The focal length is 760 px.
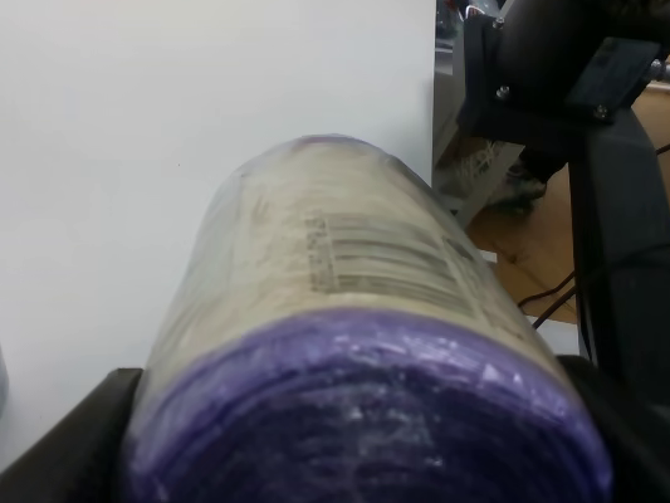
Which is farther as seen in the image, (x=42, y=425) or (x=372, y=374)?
(x=42, y=425)

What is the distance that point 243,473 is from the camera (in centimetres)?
7.7

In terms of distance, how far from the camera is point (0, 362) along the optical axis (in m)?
0.326

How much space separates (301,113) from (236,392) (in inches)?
17.97

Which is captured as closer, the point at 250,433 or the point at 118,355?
the point at 250,433

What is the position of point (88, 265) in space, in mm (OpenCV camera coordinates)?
(-138, 8, 430)

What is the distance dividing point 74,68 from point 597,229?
1.127ft

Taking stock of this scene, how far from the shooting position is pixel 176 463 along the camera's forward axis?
0.077 metres

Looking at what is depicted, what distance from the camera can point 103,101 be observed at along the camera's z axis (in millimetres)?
487

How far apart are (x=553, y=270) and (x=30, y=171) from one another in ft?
3.026

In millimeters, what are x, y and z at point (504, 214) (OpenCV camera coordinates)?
(273, -60, 1237)

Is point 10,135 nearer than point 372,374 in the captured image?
No

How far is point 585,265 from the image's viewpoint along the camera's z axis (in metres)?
0.480

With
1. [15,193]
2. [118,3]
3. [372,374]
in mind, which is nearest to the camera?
[372,374]

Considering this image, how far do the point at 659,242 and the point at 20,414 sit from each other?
1.208 feet

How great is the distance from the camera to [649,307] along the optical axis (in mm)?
446

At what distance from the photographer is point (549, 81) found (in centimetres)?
45.8

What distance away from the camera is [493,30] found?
48.9cm

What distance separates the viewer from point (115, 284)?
1.405ft

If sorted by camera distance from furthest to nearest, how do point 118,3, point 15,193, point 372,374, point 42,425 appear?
point 118,3
point 15,193
point 42,425
point 372,374

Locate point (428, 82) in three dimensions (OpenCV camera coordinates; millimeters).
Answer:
(67, -122, 553)

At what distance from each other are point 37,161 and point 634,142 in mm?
363
